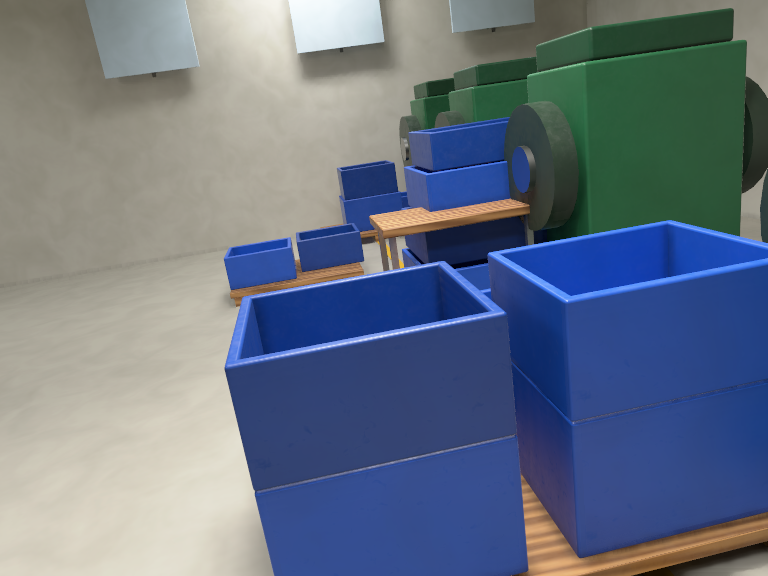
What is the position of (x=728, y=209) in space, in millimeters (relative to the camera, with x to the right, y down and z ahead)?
(2015, -459, 3390)

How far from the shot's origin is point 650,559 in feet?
5.439

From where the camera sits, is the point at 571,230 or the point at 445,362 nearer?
the point at 445,362

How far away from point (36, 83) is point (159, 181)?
1744 mm

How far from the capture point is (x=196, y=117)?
23.988ft

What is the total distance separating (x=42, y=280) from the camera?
24.694 ft

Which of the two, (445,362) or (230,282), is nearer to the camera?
(445,362)

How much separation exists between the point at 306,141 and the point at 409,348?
661.0cm

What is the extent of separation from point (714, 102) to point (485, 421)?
268.2 centimetres

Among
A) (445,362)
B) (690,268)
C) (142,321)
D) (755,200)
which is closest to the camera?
(445,362)

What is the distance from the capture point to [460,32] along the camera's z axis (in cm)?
755.6

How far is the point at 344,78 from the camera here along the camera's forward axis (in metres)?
7.474

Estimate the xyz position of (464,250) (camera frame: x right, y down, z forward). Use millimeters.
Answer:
(529, -246, 3806)

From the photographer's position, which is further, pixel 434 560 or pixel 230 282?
pixel 230 282

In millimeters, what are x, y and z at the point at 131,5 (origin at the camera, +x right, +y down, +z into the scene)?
(-2938, -3287, 6744)

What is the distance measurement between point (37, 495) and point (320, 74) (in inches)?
238.77

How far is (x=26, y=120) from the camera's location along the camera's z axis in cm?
701.4

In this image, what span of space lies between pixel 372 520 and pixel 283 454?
0.311 m

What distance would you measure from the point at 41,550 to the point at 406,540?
5.294 ft

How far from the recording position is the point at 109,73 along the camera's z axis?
689.2cm

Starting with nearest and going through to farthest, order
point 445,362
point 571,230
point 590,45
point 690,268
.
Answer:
1. point 445,362
2. point 690,268
3. point 590,45
4. point 571,230

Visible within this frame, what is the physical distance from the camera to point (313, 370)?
1.394m

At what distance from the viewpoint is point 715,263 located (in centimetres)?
186.3
